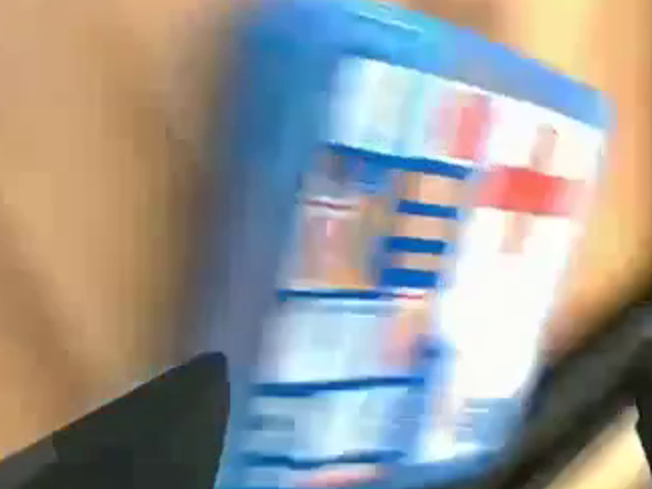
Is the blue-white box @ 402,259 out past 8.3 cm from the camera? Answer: yes
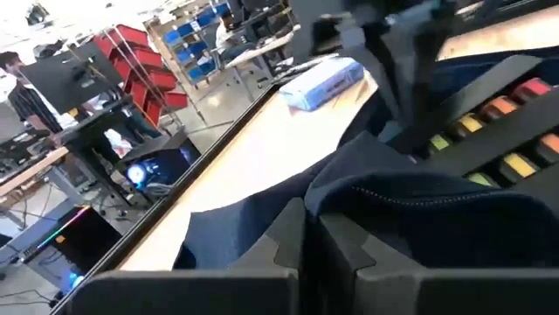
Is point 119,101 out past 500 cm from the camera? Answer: no
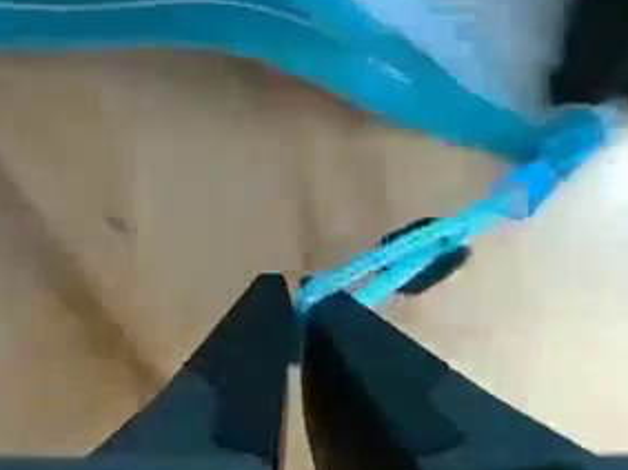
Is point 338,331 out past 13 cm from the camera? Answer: no
